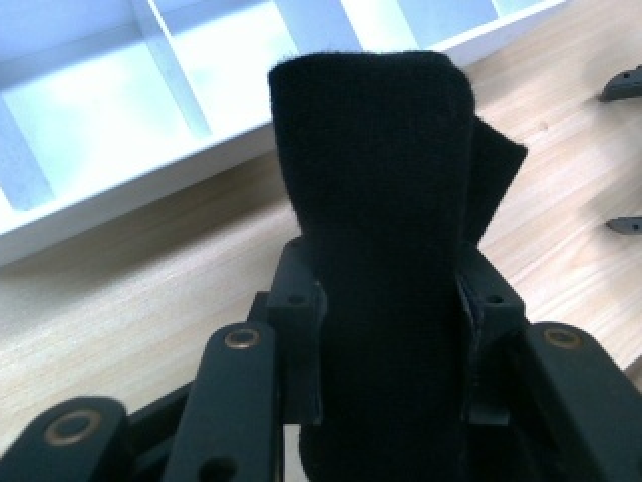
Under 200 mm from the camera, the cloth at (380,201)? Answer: yes
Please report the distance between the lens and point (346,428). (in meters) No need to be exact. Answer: 0.09 m
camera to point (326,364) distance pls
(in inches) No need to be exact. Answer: 3 in
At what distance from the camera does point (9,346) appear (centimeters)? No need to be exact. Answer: 17 cm
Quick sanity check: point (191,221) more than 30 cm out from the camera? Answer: no
